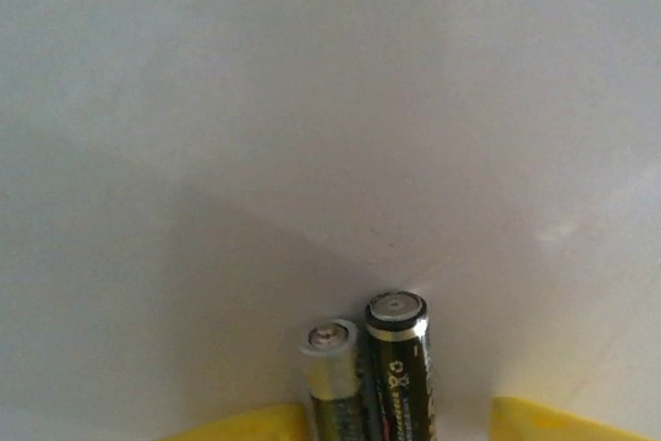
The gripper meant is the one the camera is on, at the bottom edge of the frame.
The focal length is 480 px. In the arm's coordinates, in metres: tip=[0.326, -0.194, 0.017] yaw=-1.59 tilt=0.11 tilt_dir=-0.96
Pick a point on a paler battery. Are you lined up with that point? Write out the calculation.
Paler battery: pixel (339, 428)
Where the gripper would land: (390, 422)
Error right in the image: about -0.009 m
Error up in the image: about 0.008 m
Image right, in the arm's axes = (cos(yaw), sin(yaw)) = (cos(-1.59), sin(-1.59)) = (-0.019, -1.000)
Image up, in the arm's axes = (-sin(yaw), cos(yaw)) = (1.000, -0.019)
Move = error right * image right + error up * image up = -0.009 * (-0.019, -1.000) + 0.008 * (1.000, -0.019) = (0.008, 0.009) m
Goal = tip + move = (0.326, -0.194) + (0.008, 0.009) = (0.334, -0.185) m
Length of the move = sqrt(0.008^2 + 0.009^2) = 0.012 m
Lined up (within 0.02 m)? 0.012 < 0.02, so yes
